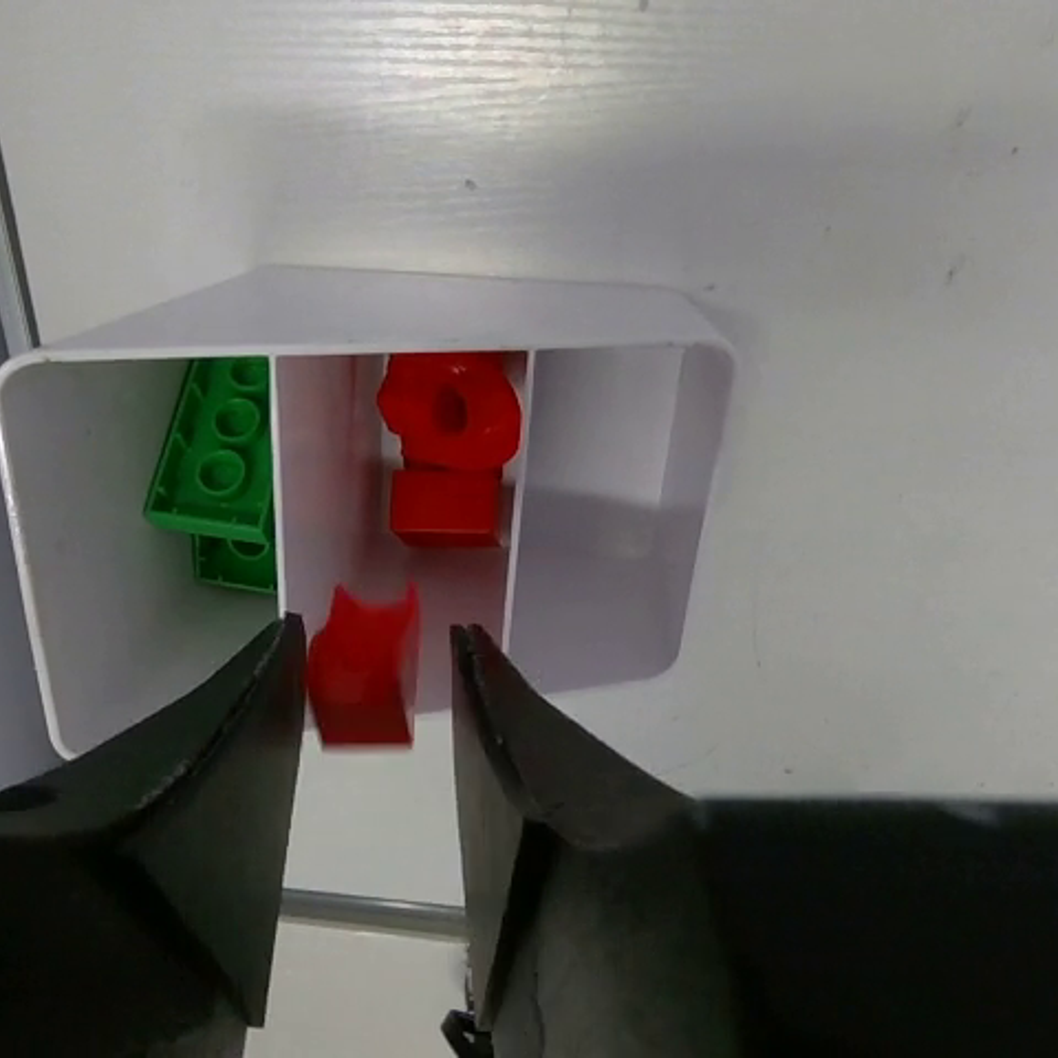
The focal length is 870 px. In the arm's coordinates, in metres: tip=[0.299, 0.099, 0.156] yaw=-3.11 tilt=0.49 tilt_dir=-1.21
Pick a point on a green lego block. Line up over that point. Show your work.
Green lego block: at (210, 486)
Spot straight below the gripper: (377, 636)
Error right in the picture: about -0.062 m
Error up in the picture: about -0.005 m, after correcting for the viewing angle (in raw pixels, the point is above the landing spot)
Picture right, in the arm's axes = (cos(yaw), sin(yaw)) = (cos(-3.11), sin(-3.11)) = (-1.000, -0.032)
Picture up, in the arm's axes = (-sin(yaw), cos(yaw)) = (0.032, -1.000)
Move = error right * picture right + error up * picture up = -0.062 * (-1.000, -0.032) + (-0.005) * (0.032, -1.000) = (0.062, 0.007) m
Target = tip + move = (0.299, 0.099) + (0.062, 0.007) = (0.361, 0.106) m
Length of the move = sqrt(0.062^2 + 0.007^2) = 0.062 m
Lined up to begin with (within 0.02 m)? 0.062 >= 0.02, so no
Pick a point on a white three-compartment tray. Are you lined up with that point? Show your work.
White three-compartment tray: at (622, 373)
Spot straight below the gripper: (377, 636)
Error right in the picture: about 0.046 m
Error up in the picture: about 0.014 m
Picture right, in the arm's axes = (cos(yaw), sin(yaw)) = (cos(-3.11), sin(-3.11)) = (-1.000, -0.032)
Picture up, in the arm's axes = (-sin(yaw), cos(yaw)) = (0.032, -1.000)
Move = error right * picture right + error up * picture up = 0.046 * (-1.000, -0.032) + 0.014 * (0.032, -1.000) = (-0.046, -0.015) m
Target = tip + move = (0.299, 0.099) + (-0.046, -0.015) = (0.253, 0.084) m
Length of the move = sqrt((-0.046)^2 + (-0.015)^2) = 0.048 m
Lined up (within 0.02 m)? 0.048 >= 0.02, so no
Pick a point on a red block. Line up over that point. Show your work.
Red block: at (441, 508)
Spot straight below the gripper: (377, 636)
Error right in the picture: about -0.004 m
Error up in the picture: about -0.019 m, after correcting for the viewing angle (in raw pixels, the point is above the landing spot)
Picture right, in the arm's axes = (cos(yaw), sin(yaw)) = (cos(-3.11), sin(-3.11)) = (-1.000, -0.032)
Picture up, in the arm's axes = (-sin(yaw), cos(yaw)) = (0.032, -1.000)
Move = error right * picture right + error up * picture up = -0.004 * (-1.000, -0.032) + (-0.019) * (0.032, -1.000) = (0.003, 0.019) m
Target = tip + move = (0.299, 0.099) + (0.003, 0.019) = (0.302, 0.118) m
Length of the move = sqrt(0.003^2 + 0.019^2) = 0.019 m
Lined up to begin with (within 0.02 m)? 0.019 < 0.02, so yes
